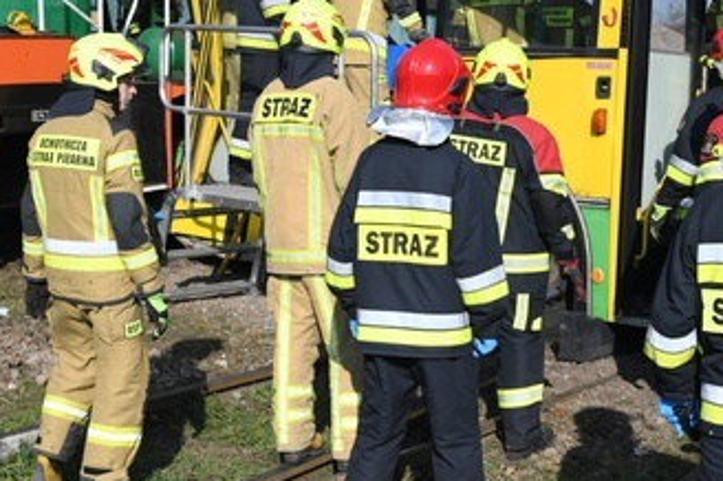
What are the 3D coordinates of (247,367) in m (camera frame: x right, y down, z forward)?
(-0.69, 0.77, 9.07)

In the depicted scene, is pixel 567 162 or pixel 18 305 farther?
pixel 18 305

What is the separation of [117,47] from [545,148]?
2.32 metres

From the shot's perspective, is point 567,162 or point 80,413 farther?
point 567,162

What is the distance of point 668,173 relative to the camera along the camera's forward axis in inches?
296

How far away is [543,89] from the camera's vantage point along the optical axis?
29.3 feet

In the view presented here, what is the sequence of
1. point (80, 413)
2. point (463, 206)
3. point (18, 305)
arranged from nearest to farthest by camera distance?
1. point (463, 206)
2. point (80, 413)
3. point (18, 305)

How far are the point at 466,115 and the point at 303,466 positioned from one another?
6.55 ft

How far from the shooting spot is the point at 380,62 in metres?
8.64

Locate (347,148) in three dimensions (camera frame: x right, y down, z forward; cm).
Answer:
(-6, -41, 671)

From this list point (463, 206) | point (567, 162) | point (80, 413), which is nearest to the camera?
point (463, 206)

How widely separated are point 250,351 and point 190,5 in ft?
11.7

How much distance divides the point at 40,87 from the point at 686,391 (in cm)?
745

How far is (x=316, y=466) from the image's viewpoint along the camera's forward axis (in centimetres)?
685

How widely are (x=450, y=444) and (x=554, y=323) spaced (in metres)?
3.50

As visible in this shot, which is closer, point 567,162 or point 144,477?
point 144,477

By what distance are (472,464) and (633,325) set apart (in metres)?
3.69

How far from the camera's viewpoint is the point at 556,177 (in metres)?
7.50

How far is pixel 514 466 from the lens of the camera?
283 inches

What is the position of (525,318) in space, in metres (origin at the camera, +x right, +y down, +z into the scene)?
(0.80, 0.38, 7.22)

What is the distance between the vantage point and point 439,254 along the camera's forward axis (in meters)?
5.39

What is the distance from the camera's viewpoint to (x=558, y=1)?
8910 mm

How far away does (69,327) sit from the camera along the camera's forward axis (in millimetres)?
6482
